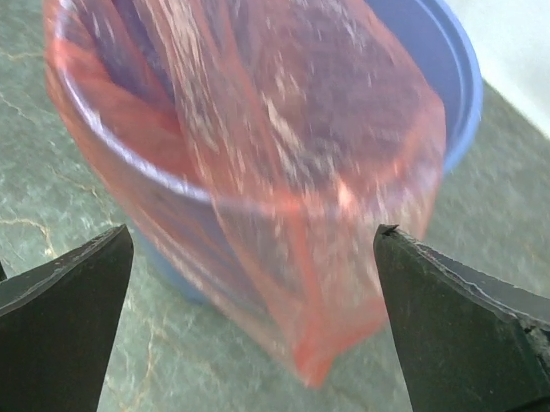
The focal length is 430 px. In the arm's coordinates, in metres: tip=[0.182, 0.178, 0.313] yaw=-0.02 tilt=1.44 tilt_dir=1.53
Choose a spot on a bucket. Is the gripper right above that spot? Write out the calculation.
Bucket: at (407, 5)
Going straight down, the gripper lands at: (205, 370)
Error right in the image ≈ 0.114 m
Error up in the image ≈ 0.201 m
Image right, in the arm's axes = (cos(yaw), sin(yaw)) = (cos(-0.02), sin(-0.02)) = (1.000, -0.020)
Image up, in the arm's axes = (-sin(yaw), cos(yaw)) = (0.020, 1.000)
Move = error right * image right + error up * image up = 0.114 * (1.000, -0.020) + 0.201 * (0.020, 1.000) = (0.118, 0.199) m
New position = tip + move = (0.182, 0.178) + (0.118, 0.199) = (0.300, 0.377) m
Distance to move = sqrt(0.118^2 + 0.199^2) = 0.231 m
Lined up (within 0.02 m)? 0.231 >= 0.02, so no
